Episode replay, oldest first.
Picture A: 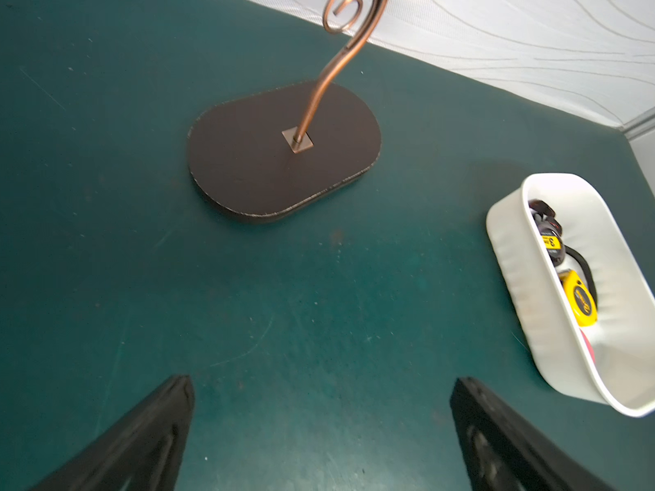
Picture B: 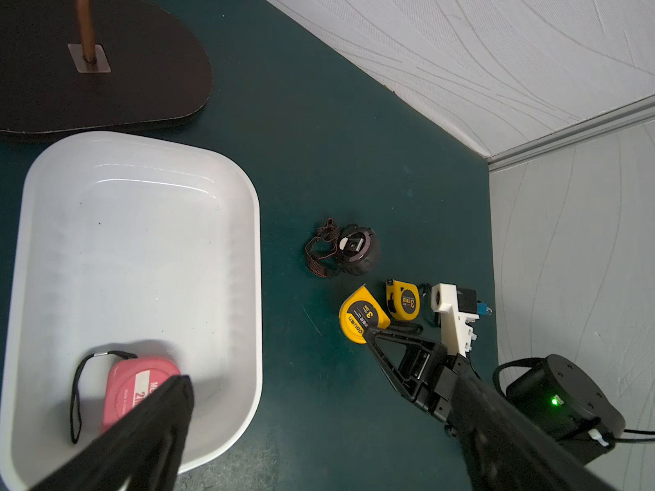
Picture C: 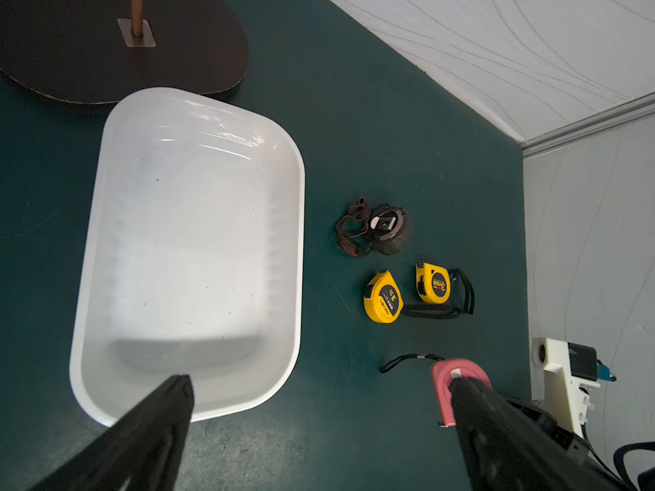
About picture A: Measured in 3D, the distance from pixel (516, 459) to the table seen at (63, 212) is 29.0 centimeters.
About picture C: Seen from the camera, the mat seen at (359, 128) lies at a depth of 40.0 centimeters.
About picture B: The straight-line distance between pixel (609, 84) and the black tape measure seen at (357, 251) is 53.5 centimeters.
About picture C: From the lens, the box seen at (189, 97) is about 23.5 centimeters away.
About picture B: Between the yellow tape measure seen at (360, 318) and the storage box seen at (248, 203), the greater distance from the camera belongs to the yellow tape measure.
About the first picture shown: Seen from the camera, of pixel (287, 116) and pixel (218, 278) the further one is pixel (287, 116).
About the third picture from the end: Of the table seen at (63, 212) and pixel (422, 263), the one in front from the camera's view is the table seen at (63, 212).
